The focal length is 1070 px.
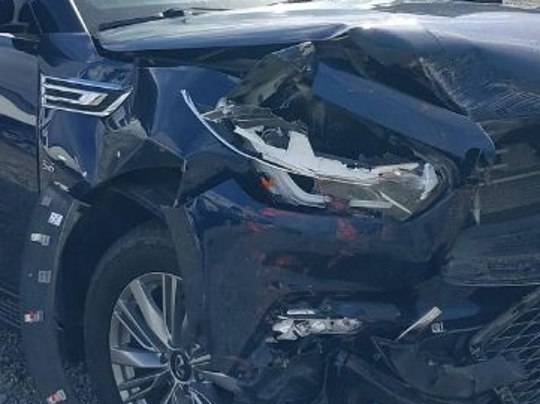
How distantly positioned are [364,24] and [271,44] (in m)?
0.28

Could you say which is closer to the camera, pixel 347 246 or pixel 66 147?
pixel 347 246

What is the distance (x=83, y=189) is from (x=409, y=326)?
118 cm

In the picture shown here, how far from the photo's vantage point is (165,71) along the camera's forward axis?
3217mm

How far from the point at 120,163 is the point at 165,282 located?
1.27 feet

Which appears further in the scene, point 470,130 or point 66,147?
point 66,147

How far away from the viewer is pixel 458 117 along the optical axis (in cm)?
281

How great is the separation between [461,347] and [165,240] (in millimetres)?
932

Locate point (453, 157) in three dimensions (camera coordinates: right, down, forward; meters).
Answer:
(0.47, -0.11, 2.77)

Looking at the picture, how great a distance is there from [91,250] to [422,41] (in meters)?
1.34

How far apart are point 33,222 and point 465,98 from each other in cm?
151

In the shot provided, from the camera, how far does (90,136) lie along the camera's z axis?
3397mm

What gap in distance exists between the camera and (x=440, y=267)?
2857 mm

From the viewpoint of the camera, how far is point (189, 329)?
10.2ft

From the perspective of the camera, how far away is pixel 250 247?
2869 millimetres

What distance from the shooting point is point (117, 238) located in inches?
137

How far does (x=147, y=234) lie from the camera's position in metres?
3.29

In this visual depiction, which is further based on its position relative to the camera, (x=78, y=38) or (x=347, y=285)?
(x=78, y=38)

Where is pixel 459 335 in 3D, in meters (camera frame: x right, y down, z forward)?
(0.50, 0.35, 2.87)

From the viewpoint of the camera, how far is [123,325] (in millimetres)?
3448

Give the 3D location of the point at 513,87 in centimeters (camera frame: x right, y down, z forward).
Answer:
(67, -32, 296)
